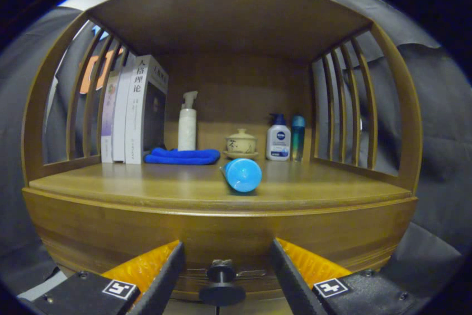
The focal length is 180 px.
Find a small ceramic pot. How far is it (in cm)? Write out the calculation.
Pixel: (241, 142)
Opposite edges: (226, 140), (256, 141)
Span in pixels = √((256 - 226)² + (141 - 140)²) = 30 px
Physical span ≈ 6.9 cm
Distance = focal length · physical span / span in pixels = 180 · 6.9 / 30 = 41.4 cm
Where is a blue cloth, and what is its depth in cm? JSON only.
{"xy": [206, 156], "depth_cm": 34.0}
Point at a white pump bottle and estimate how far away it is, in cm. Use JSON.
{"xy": [186, 123], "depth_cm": 41.1}
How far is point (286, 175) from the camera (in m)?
0.246
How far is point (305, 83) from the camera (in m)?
0.439
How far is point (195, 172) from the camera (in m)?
0.251
